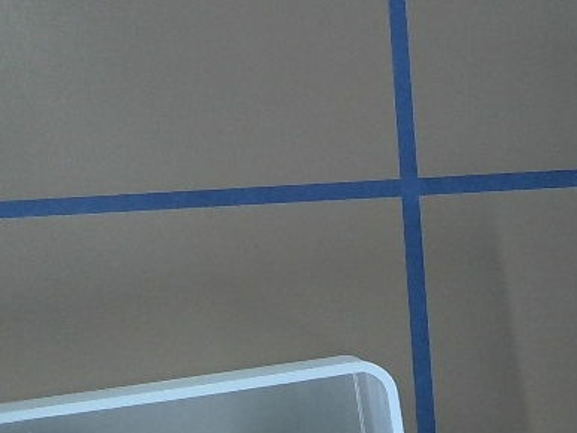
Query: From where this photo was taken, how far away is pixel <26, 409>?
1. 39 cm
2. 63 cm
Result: 1. 39 cm
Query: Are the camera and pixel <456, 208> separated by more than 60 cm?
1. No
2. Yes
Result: 1. No
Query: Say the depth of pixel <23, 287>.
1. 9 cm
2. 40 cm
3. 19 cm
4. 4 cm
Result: 2. 40 cm
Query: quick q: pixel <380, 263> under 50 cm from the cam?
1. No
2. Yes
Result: 2. Yes
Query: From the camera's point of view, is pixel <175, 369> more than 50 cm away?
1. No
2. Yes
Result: 1. No
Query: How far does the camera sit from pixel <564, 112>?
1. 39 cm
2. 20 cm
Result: 1. 39 cm
